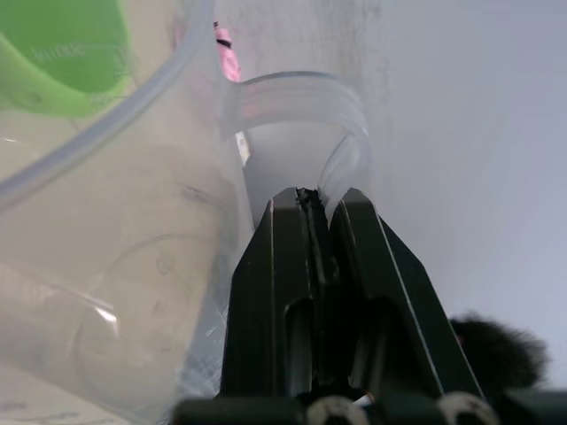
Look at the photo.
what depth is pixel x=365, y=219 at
About 6.9 centimetres from the camera.
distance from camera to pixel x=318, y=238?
Its depth is about 6.9 centimetres.
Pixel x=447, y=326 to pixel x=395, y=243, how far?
The distance is about 1.7 centimetres.
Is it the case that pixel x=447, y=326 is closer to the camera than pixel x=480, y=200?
yep
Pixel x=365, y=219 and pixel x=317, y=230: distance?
About 1.0 centimetres apart.
